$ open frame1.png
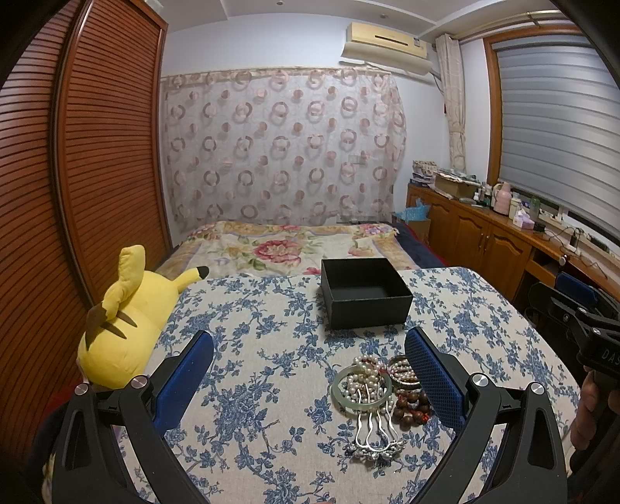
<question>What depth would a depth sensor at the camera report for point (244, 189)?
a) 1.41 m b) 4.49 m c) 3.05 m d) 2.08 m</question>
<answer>d</answer>
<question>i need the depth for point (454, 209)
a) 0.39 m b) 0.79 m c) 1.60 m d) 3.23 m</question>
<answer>c</answer>
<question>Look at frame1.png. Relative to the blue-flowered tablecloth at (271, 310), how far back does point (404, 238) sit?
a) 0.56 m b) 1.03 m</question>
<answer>b</answer>
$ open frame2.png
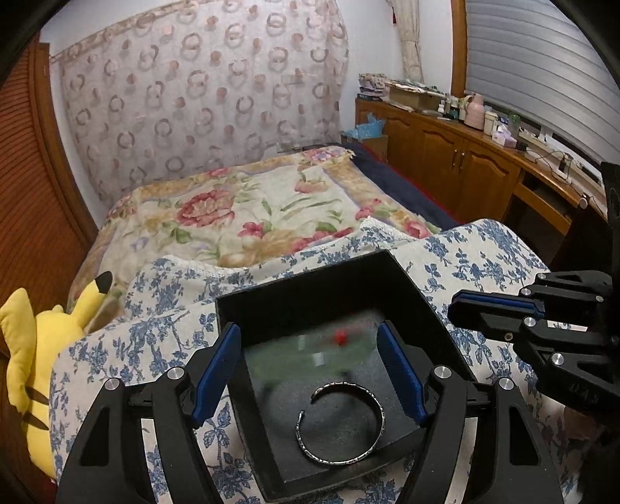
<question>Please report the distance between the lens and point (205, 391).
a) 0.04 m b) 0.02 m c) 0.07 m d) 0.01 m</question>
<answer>c</answer>
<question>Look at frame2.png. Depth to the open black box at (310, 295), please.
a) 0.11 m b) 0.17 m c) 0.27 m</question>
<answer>b</answer>
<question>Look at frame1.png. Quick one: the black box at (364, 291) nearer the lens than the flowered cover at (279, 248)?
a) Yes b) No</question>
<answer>a</answer>
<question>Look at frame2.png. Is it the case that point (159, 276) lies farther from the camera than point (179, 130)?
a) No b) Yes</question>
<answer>a</answer>
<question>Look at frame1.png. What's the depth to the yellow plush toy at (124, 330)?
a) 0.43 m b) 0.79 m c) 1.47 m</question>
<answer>a</answer>
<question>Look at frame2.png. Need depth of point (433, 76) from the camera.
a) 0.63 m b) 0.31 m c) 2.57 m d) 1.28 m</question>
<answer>d</answer>
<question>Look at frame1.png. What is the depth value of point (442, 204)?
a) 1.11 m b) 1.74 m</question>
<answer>b</answer>
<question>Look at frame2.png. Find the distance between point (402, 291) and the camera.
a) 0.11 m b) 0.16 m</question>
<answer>b</answer>
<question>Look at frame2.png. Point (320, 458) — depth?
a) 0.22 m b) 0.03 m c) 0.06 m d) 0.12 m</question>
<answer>d</answer>
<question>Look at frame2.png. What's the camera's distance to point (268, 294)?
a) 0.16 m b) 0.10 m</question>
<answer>a</answer>
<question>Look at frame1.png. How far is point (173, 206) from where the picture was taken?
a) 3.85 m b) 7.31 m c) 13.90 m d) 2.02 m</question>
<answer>d</answer>
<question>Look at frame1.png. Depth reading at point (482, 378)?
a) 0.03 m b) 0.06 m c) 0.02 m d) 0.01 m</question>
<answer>b</answer>
